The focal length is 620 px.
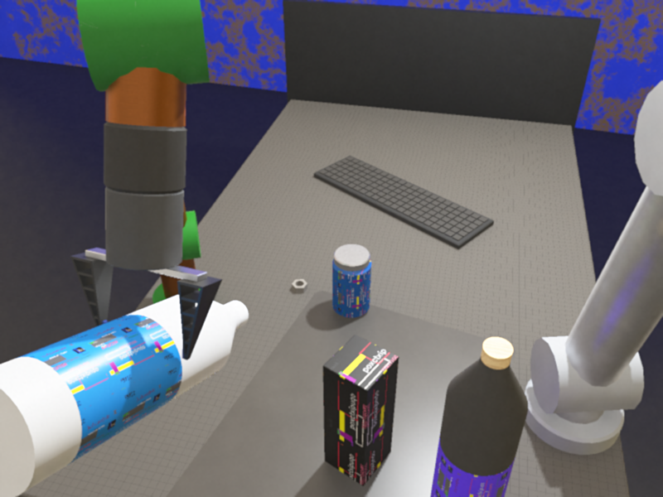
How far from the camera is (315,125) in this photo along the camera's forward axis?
1.79 m

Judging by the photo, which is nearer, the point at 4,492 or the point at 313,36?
the point at 4,492

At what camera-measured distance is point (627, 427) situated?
1871mm

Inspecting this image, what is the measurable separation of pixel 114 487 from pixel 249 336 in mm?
331

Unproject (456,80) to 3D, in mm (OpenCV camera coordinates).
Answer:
(356, -479, 1783)

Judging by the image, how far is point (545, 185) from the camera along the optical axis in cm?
150.8

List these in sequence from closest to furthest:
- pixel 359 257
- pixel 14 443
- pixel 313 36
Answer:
pixel 14 443
pixel 359 257
pixel 313 36

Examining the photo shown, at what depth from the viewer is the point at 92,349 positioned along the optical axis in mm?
484

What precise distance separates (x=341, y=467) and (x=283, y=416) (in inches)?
5.13

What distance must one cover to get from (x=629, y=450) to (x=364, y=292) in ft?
3.88

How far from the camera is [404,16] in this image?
1.72 m

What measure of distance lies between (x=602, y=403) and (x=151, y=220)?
26.21 inches

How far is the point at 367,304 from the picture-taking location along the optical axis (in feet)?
3.70

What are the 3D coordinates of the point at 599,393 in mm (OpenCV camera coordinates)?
(363, 196, 845)

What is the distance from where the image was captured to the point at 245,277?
122.9 centimetres

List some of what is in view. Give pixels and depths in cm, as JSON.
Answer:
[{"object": "bottle", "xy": [481, 427], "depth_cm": 65.0}, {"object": "keyboard", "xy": [405, 201], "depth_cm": 142.1}, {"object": "box", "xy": [359, 407], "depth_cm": 77.0}, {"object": "jar", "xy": [351, 281], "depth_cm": 107.4}]

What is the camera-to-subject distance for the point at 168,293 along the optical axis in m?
1.11
